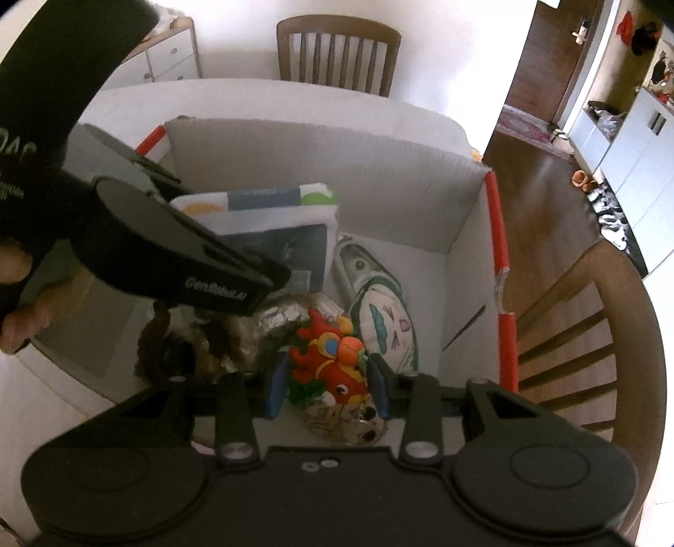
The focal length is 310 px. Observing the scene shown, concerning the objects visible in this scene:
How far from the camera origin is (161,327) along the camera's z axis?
0.199 meters

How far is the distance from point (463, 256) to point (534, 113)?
2.984m

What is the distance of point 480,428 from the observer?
65mm

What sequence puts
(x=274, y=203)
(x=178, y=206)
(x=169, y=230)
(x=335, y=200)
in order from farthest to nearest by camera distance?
1. (x=335, y=200)
2. (x=274, y=203)
3. (x=178, y=206)
4. (x=169, y=230)

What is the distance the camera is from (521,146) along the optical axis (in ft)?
6.063

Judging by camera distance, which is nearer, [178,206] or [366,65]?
[178,206]

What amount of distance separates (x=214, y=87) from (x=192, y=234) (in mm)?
549

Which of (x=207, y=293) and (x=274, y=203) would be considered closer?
(x=207, y=293)

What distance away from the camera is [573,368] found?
1.191 ft

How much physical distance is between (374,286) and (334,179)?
100 mm

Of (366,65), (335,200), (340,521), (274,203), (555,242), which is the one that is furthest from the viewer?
(555,242)

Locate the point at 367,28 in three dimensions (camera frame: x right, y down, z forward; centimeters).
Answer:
(13.1, -89.3, 80.3)

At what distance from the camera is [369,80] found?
989mm

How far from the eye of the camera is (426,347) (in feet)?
0.792

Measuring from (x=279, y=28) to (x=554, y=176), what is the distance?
1993mm

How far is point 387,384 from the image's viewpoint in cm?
10.3

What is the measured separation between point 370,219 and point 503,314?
0.161 m

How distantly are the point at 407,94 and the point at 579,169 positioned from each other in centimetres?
186.6

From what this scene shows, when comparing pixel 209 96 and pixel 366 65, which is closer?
pixel 209 96

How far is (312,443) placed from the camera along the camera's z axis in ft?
0.652

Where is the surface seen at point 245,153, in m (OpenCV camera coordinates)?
(-0.072, -0.114, 0.244)

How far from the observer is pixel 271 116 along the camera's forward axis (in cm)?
41.8

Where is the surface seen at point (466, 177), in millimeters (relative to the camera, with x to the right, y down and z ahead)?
(104, -83, 211)
